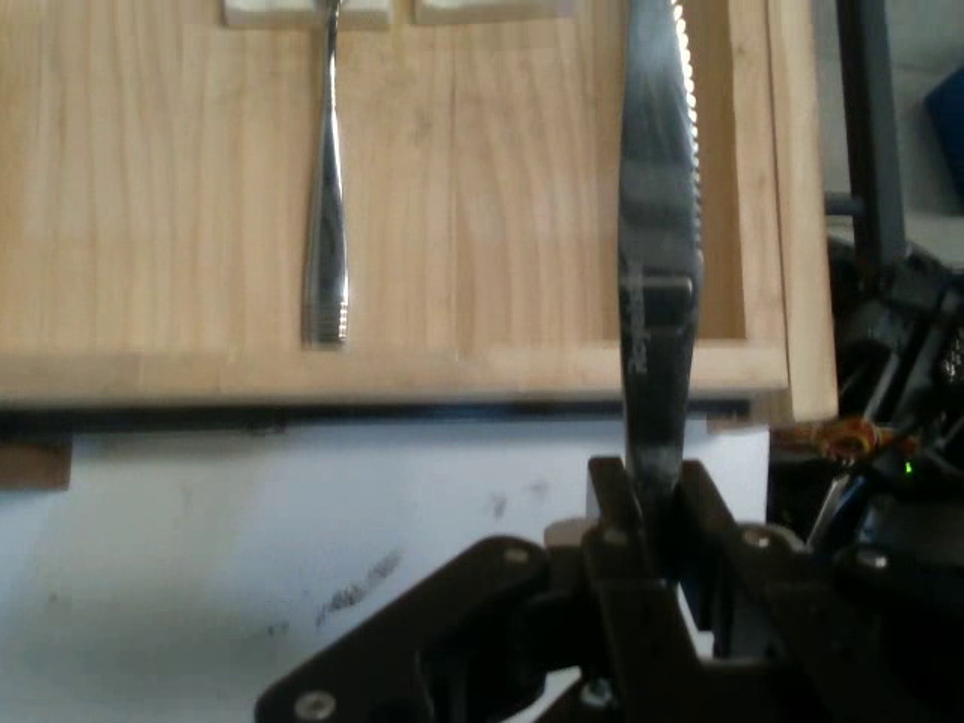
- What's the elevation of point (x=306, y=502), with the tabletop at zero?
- approximately 0.0in
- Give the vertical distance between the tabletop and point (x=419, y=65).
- approximately 0.7in
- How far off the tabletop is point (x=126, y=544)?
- approximately 0.0in
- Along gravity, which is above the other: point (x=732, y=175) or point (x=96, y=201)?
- point (x=732, y=175)
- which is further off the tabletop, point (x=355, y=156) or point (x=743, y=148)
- point (x=743, y=148)
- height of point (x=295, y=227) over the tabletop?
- approximately 0.7in
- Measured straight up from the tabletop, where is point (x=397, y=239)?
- approximately 0.7in
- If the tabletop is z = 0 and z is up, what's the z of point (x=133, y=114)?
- approximately 0.7in
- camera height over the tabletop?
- approximately 16.7in
